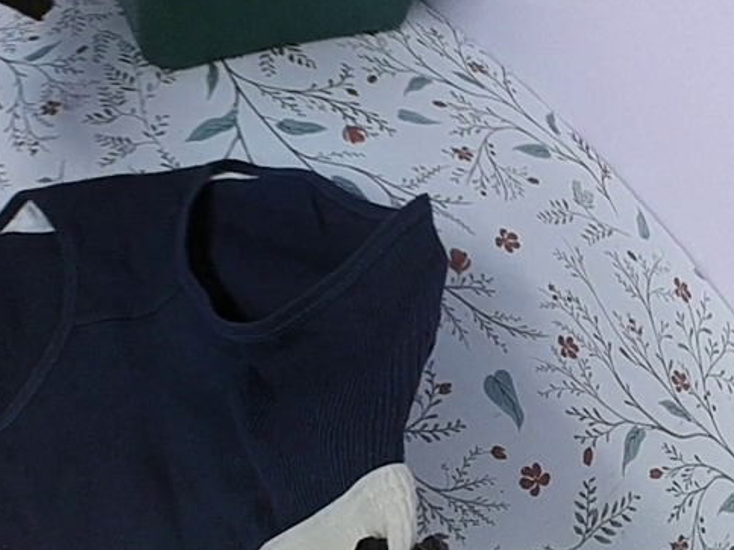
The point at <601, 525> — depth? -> 226 mm.
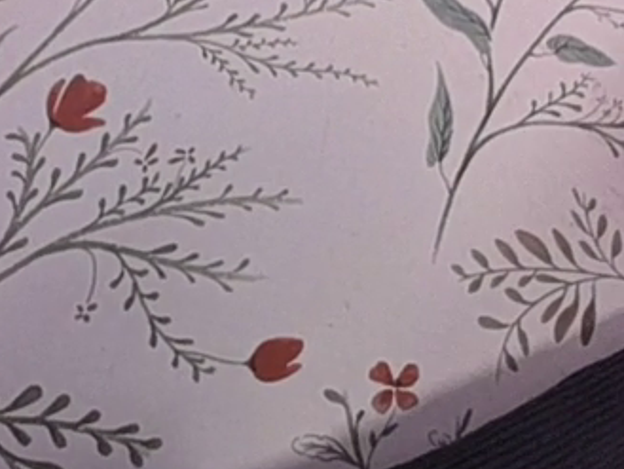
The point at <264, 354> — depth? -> 133 mm.
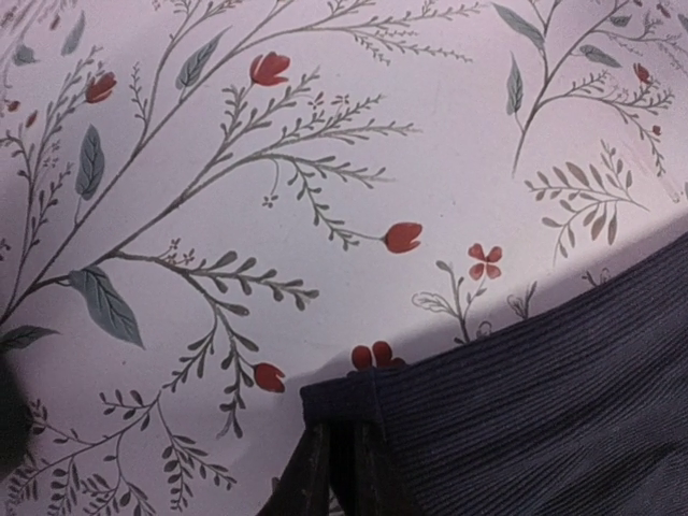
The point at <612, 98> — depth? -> 113 mm.
